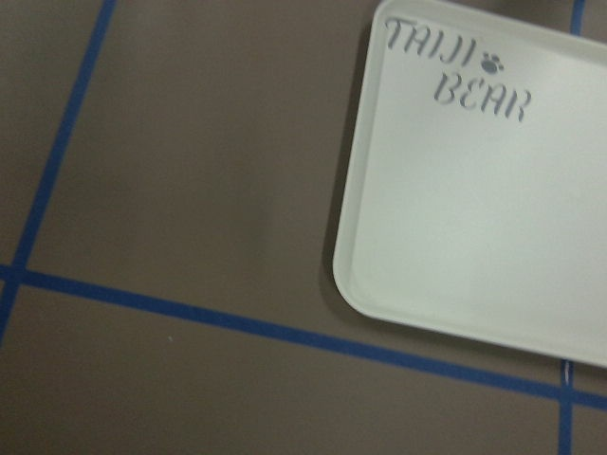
<question>Say the depth of the spot at (600, 39).</question>
<answer>About 404 mm.</answer>
<question>what is distance of the spot at (479, 154) to the camera</question>
<answer>About 358 mm.</answer>
<question>Taking depth into account, what's the distance between the spot at (257, 375) and the spot at (200, 232)?</question>
<answer>About 108 mm.</answer>
<question>Find the distance between the spot at (257, 375) and the camera.</question>
<answer>About 300 mm.</answer>
